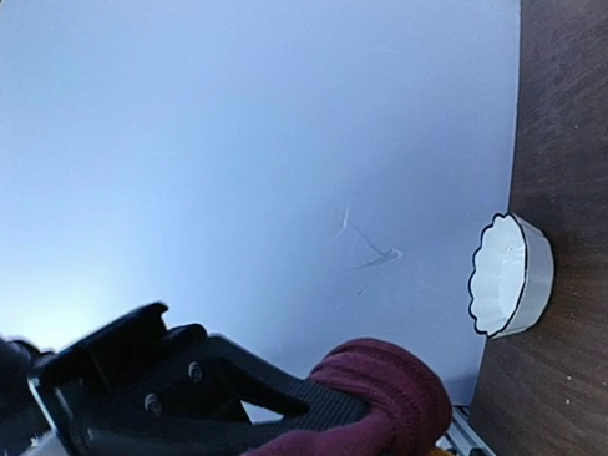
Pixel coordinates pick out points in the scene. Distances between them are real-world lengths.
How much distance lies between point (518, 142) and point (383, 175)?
194 millimetres

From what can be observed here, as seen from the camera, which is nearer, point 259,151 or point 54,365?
point 54,365

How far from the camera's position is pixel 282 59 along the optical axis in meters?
0.586

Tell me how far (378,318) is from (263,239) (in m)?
0.193

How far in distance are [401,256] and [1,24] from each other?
828 millimetres

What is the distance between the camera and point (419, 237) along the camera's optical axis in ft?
1.879

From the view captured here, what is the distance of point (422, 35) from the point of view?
1.916 feet

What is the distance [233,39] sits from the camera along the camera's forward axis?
1.927ft

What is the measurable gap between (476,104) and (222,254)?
0.429 meters

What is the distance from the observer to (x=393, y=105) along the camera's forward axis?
58.1cm

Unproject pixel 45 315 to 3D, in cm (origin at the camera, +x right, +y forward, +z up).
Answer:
(-42.0, 58.7, -13.7)

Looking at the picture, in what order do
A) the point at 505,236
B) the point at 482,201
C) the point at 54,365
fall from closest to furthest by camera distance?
the point at 54,365 < the point at 505,236 < the point at 482,201

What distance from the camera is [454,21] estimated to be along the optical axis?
583 mm

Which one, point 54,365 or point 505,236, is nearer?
point 54,365

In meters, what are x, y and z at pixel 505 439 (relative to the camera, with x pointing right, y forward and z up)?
(0.222, 0.393, -0.236)

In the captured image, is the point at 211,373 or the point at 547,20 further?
the point at 547,20

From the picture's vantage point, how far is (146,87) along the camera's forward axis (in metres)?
0.586

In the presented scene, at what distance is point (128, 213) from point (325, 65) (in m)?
0.357

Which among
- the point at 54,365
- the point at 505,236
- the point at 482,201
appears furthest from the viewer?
the point at 482,201

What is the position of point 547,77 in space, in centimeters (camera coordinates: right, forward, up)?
(29.7, 43.9, 18.9)

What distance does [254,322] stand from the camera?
580 mm

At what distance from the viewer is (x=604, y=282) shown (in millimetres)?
292

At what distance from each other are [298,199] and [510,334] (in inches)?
12.80
